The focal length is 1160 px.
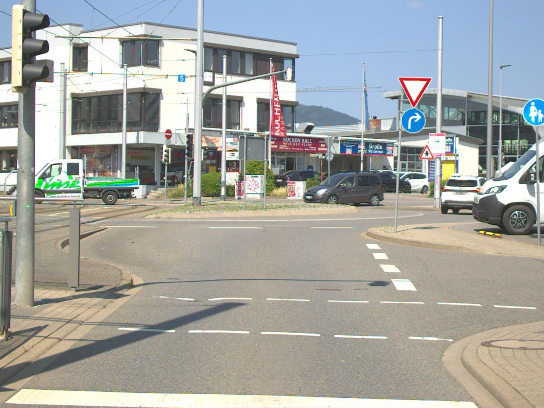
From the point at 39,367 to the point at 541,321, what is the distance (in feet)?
20.6

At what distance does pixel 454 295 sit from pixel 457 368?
5.72 metres

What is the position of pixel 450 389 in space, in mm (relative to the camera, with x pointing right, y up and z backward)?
(1330, -1370, -8672)

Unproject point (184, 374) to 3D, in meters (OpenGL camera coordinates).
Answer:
(-0.68, -1.31, -9.02)

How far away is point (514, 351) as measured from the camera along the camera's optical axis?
411 inches

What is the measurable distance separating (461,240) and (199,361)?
17310 millimetres

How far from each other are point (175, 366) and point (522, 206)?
1976 centimetres

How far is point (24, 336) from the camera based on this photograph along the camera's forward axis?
10.5 metres

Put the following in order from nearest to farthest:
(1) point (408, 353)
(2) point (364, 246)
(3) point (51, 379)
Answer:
(3) point (51, 379)
(1) point (408, 353)
(2) point (364, 246)

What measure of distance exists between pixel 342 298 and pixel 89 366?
622cm

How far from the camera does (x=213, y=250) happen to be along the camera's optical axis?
23.3 meters

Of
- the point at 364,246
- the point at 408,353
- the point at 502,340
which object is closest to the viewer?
the point at 408,353

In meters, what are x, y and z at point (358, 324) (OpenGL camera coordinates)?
(0.91, -1.26, -12.24)

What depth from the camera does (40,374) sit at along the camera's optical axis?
883 cm

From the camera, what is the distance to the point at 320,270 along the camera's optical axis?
62.4ft

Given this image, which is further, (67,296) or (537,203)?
(537,203)

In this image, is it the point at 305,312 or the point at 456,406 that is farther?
the point at 305,312

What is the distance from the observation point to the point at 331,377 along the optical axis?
9.04 m

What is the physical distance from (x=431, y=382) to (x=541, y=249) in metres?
16.9

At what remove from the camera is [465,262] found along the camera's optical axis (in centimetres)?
2162

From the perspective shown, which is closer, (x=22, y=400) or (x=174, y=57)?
(x=22, y=400)

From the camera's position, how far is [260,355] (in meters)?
10.1

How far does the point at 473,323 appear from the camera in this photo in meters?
12.8
